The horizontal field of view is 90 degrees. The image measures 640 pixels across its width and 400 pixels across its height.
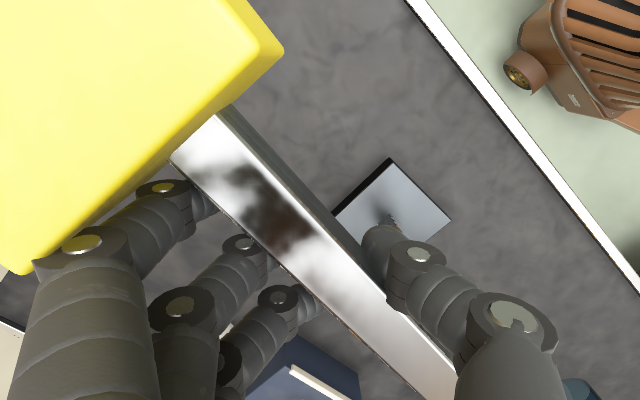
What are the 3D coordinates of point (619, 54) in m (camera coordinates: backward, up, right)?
(-0.758, 0.345, 0.711)

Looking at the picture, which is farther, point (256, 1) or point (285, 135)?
point (285, 135)

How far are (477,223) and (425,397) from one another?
28.1 centimetres

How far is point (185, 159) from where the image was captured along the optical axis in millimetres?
93

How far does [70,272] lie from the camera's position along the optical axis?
0.061 meters

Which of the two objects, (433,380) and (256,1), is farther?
(256,1)

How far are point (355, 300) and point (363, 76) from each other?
24.6 centimetres

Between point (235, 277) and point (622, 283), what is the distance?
54.3cm

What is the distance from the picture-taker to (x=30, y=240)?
6.3 centimetres

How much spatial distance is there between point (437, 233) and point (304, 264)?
1.014 feet

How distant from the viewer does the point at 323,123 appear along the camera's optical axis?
0.323m

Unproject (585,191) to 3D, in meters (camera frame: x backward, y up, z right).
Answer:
(-1.317, 0.035, 1.095)

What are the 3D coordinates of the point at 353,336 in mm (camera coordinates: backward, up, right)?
(-447, -191, 47)

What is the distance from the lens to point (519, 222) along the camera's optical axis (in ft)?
1.244

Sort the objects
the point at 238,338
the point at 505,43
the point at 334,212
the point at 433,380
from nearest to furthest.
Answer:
the point at 238,338 < the point at 433,380 < the point at 334,212 < the point at 505,43

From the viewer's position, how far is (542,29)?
0.900 m

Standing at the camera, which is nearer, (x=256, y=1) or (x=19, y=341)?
(x=256, y=1)

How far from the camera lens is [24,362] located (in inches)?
1.81

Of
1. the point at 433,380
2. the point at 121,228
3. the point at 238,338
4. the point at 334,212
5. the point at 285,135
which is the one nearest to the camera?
the point at 121,228

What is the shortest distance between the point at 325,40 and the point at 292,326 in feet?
0.847

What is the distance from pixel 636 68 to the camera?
772 millimetres

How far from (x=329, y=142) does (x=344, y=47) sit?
0.090 metres

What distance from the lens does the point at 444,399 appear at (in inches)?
5.60
